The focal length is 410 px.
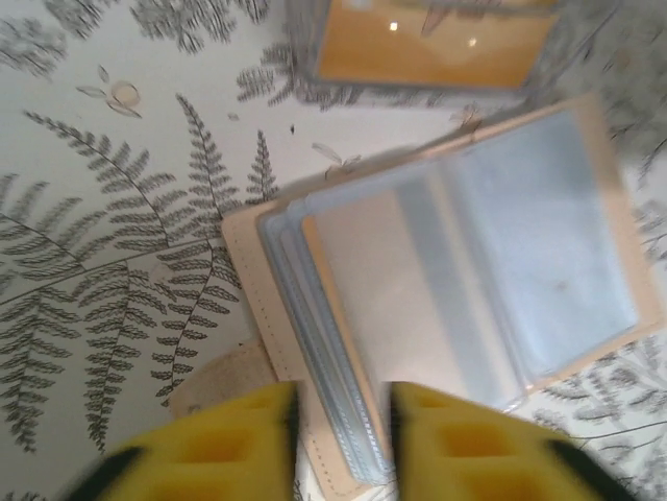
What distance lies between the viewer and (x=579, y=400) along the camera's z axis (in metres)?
0.17

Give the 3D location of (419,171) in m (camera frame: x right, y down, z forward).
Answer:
(0.030, -0.028, 0.146)

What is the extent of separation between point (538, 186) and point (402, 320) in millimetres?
79

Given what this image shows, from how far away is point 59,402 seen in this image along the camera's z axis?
4.58 inches

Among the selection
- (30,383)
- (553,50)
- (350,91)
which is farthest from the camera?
(553,50)

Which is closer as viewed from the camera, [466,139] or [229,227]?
[229,227]

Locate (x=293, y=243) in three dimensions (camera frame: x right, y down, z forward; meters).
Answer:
(-0.014, -0.002, 0.131)

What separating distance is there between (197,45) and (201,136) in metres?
0.03

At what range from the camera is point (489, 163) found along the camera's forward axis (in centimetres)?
15.5

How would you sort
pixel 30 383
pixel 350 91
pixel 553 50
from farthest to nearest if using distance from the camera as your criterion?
pixel 553 50 → pixel 350 91 → pixel 30 383

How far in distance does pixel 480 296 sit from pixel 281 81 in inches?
4.19

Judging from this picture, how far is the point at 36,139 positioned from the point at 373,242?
10.8cm

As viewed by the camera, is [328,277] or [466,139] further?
[466,139]

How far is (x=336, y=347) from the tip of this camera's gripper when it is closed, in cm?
4.0

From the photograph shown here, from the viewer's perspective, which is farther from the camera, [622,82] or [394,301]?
[622,82]

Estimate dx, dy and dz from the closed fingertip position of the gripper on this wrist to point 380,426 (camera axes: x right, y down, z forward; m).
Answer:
(0.013, 0.024, 0.041)

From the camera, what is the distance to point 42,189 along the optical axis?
0.12 meters

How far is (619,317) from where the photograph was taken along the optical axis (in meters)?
0.17

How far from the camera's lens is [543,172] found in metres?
0.16

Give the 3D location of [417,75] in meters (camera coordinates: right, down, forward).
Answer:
(0.029, -0.064, 0.147)

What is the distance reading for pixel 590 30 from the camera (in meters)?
0.19

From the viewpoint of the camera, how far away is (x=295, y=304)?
13.0 centimetres

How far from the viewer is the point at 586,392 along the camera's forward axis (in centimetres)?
17.4

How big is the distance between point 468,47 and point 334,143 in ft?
0.19

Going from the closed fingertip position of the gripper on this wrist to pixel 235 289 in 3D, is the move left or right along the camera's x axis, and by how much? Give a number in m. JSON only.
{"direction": "left", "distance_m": 0.035}

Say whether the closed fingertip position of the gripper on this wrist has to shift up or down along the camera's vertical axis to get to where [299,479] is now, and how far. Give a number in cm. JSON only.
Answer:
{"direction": "down", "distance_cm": 4.1}

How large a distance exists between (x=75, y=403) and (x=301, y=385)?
67 millimetres
